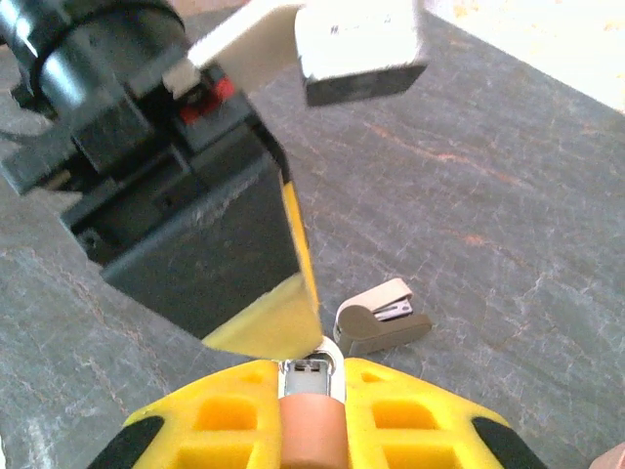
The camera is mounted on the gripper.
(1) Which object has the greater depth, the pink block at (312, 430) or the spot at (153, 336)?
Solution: the spot at (153, 336)
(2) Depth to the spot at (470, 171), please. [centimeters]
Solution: 39.8 cm
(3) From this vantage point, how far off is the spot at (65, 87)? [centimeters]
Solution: 12.3 cm
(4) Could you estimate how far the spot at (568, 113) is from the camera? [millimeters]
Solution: 485 mm
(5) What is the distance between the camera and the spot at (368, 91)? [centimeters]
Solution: 14.0 cm
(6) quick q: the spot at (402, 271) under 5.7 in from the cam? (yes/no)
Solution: no
